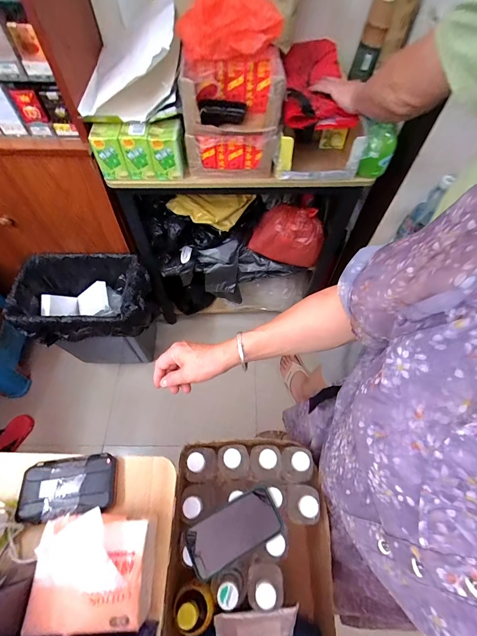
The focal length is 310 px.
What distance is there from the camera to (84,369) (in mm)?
1378

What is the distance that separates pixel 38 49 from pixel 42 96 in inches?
4.22

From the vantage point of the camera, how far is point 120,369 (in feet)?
4.64

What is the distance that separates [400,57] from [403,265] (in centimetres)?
34.1

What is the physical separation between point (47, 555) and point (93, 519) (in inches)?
2.20

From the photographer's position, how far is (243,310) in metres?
1.45

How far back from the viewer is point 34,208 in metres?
0.89

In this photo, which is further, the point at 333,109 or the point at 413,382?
the point at 333,109

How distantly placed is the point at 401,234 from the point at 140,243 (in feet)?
2.72

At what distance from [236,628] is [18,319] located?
0.93 meters

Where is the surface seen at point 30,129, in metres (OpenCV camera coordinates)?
(-0.498, -0.453, 0.738)

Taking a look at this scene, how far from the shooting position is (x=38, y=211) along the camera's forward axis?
89.9 centimetres

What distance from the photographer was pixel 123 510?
43.0 centimetres

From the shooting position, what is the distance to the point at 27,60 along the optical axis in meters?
0.61

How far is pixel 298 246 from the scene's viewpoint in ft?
3.44

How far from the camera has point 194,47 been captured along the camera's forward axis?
0.64 m

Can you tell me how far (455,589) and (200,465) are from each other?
431 millimetres

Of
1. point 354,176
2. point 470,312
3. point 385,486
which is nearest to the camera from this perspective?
point 470,312

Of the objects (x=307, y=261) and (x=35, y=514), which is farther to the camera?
(x=307, y=261)

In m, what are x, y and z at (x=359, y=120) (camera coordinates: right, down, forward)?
(0.262, -0.425, 0.665)

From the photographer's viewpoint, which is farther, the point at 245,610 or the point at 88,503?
the point at 245,610

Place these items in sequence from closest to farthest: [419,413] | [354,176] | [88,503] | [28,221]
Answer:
[419,413], [88,503], [354,176], [28,221]

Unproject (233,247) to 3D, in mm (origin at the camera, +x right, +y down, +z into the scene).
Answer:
(-17, -247, 1082)
